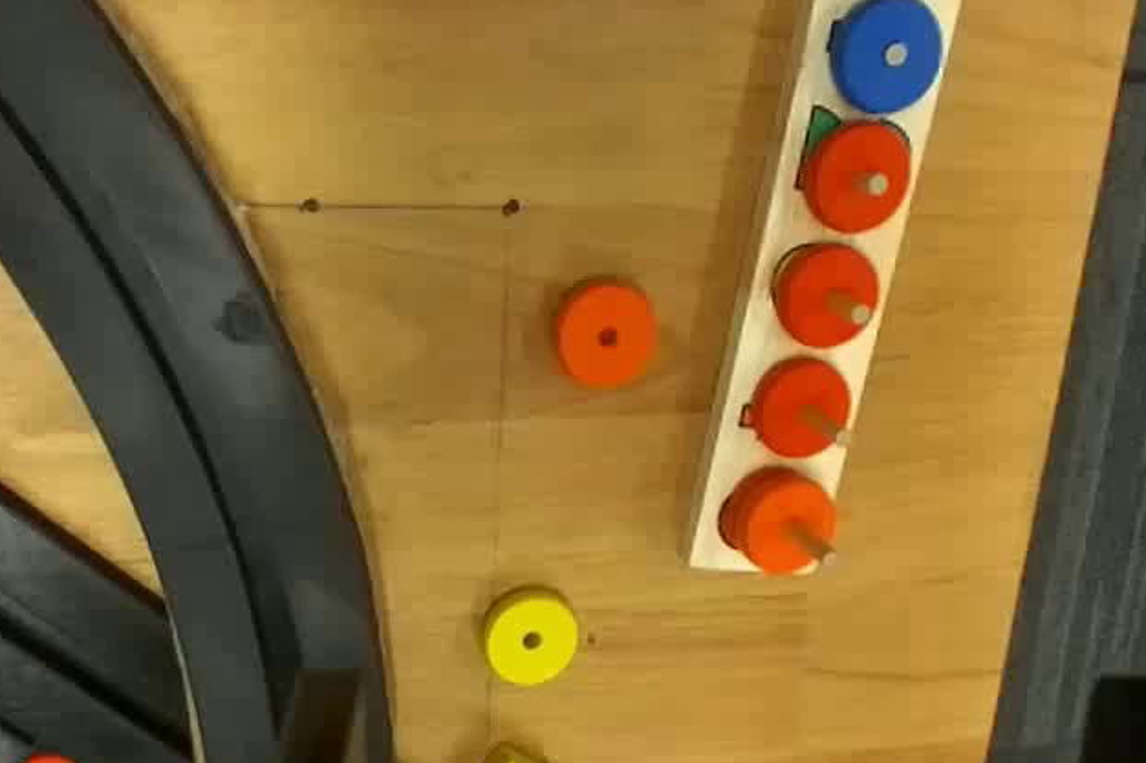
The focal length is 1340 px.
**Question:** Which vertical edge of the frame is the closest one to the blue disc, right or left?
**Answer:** Right.

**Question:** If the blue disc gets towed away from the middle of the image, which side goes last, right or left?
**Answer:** Left.

